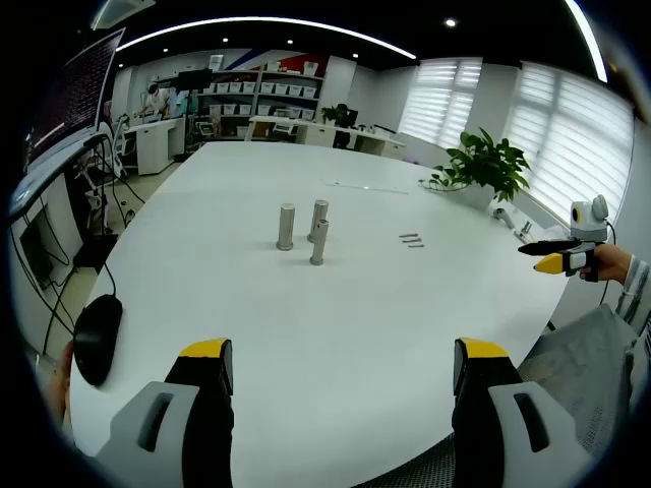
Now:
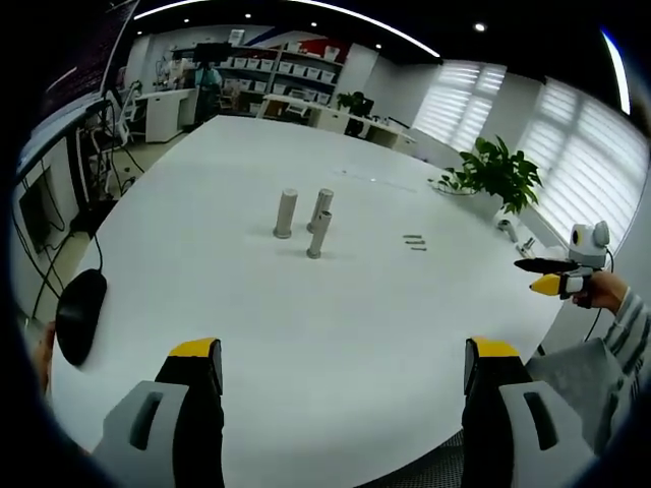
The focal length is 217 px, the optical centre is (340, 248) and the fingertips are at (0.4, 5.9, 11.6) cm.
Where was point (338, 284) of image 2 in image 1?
[342, 287]
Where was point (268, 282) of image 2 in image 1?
[274, 292]
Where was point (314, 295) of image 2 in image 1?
[321, 300]
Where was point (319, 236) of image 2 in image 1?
[320, 244]
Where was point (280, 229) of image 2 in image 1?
[282, 242]
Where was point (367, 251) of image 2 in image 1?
[367, 254]
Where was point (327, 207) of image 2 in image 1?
[323, 216]
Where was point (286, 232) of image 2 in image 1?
[288, 244]
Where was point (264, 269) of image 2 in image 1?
[270, 281]
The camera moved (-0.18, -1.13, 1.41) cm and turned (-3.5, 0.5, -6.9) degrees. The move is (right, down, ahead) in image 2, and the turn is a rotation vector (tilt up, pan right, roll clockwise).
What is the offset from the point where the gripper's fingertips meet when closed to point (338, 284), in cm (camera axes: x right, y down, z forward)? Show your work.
In image 1: (342, 287)
Lens distortion: too large to triangulate
Depth by eye ≈ 25.7 cm
Right of the camera = (x - centre x) * depth / focal length = (338 - 340) * 25.7 / 217 = -0.2 cm
Down from the camera = (y - centre y) * depth / focal length = (284 - 248) * 25.7 / 217 = 4.3 cm
From the fingertips = (right, down, depth) - fingertips = (-0.2, 4.3, 25.7) - (0.4, 5.9, 11.6) = (-0.6, -1.6, 14.1) cm
Between the fingers? no
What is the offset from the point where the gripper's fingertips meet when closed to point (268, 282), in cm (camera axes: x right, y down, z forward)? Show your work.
In image 1: (274, 292)
Lens distortion: small
Without the rotation = (274, 292) rotated by (3.5, -0.5, 6.9) degrees = (269, 270)
Parallax in y = 270 - 282 = -12 px
Pixels from centre = 270 - 248 = 22 px
Depth = (focal length * move down - pixels from centre * move ahead) / parallax = (217 * (-1.13) - 22 * 1.41) / (-12) = (-245.21 - 31.02) / (-12) = -276.23 / (-12) = 23.0 cm
Right of the camera ≈ -8.1 cm
Down from the camera ≈ 3.7 cm
From the fingertips = (right, down, depth) - fingertips = (-8.1, 3.7, 23.0) - (0.4, 5.9, 11.6) = (-8.5, -2.2, 11.4) cm
Between the fingers? no
